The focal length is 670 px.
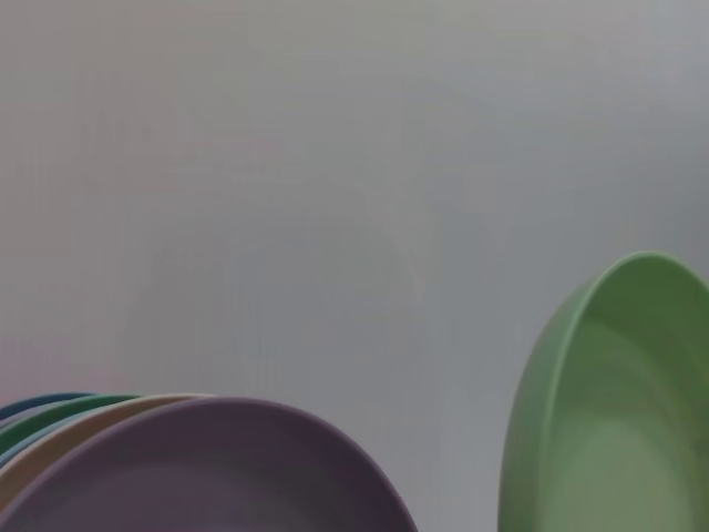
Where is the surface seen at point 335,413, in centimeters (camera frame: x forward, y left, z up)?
(52.9, 0.9, -11.4)

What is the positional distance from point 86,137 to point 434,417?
350mm

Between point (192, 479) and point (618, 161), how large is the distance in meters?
0.621

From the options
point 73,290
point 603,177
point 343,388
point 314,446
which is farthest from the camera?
point 603,177

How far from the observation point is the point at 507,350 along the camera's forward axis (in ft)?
2.053

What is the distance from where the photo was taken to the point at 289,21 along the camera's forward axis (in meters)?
0.558

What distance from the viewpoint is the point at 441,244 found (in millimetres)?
605

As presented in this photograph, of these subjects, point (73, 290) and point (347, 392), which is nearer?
point (73, 290)

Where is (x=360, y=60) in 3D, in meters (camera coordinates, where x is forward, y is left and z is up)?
(0.589, -0.012, 0.182)

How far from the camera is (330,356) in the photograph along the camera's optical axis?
0.534 meters

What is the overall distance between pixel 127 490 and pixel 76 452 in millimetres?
30

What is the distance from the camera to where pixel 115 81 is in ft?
1.577

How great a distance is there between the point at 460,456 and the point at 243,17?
40.5 centimetres

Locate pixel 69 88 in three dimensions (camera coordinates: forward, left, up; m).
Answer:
(0.463, 0.189, 0.123)

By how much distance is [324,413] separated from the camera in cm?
52.4

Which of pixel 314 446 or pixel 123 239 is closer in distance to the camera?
pixel 314 446

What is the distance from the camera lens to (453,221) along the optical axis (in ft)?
2.021

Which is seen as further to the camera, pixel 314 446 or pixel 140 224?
pixel 140 224

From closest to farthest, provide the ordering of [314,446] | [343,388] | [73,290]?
1. [314,446]
2. [73,290]
3. [343,388]

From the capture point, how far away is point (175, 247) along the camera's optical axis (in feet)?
1.592

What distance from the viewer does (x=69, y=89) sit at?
46.3 centimetres

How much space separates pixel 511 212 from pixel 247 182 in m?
0.270

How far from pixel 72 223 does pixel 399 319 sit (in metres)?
0.266
